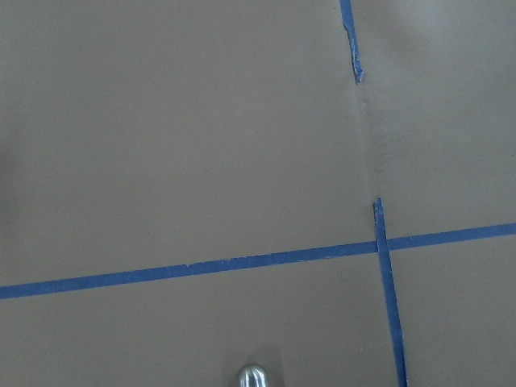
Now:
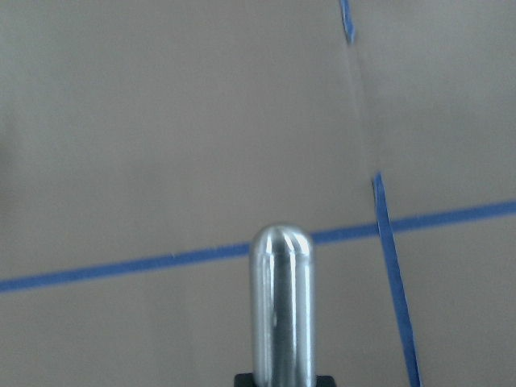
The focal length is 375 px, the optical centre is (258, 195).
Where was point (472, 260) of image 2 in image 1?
[447, 200]
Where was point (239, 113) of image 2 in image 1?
[226, 24]
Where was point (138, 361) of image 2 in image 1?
[111, 294]
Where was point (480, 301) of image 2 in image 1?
[450, 237]
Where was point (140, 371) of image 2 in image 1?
[115, 303]
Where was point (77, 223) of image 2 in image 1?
[25, 139]
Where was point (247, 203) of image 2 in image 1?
[233, 129]
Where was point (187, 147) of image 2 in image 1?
[163, 57]
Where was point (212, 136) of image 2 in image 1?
[193, 48]
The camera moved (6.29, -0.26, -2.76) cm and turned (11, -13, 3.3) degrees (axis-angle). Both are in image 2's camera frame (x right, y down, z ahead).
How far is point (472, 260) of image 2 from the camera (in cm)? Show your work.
In image 1: (447, 200)
Lens distortion: small
Without the rotation = (447, 200) rotated by (-11, 13, -3.3) degrees = (578, 264)
Disparity in x = 578 - 472 = 106 px
Pixels from centre = 578 - 258 = 320 px
Depth = (focal length × move right - pixels from centre × move ahead) / disparity = (375 × 6.29 - 320 × (-2.76)) / 106 = (2358.75 - (-883.2)) / 106 = 3241.95 / 106 = 30.6 cm
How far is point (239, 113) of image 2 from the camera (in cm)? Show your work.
In image 1: (226, 24)
Lens distortion: small
Without the rotation = (226, 24) rotated by (-11, 13, -3.3) degrees = (304, 104)
Disparity in x = 304 - 239 = 65 px
Pixels from centre = 304 - 258 = 46 px
Depth = (focal length × move right - pixels from centre × move ahead) / disparity = (375 × 6.29 - 46 × (-2.76)) / 65 = (2358.75 - (-126.96)) / 65 = 2485.71 / 65 = 38.2 cm
